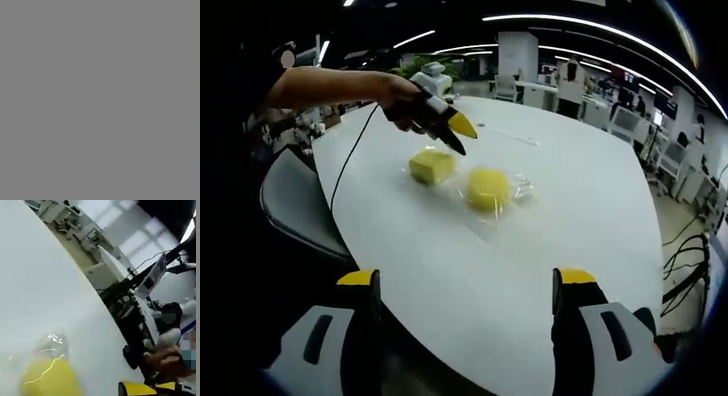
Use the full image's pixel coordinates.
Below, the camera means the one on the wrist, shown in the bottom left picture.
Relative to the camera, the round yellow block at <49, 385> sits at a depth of 0.15 metres.
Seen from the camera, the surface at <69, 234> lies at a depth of 4.06 metres.
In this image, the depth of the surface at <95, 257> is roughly 4.52 metres.
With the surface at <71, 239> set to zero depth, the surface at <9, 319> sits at -4.10 metres.
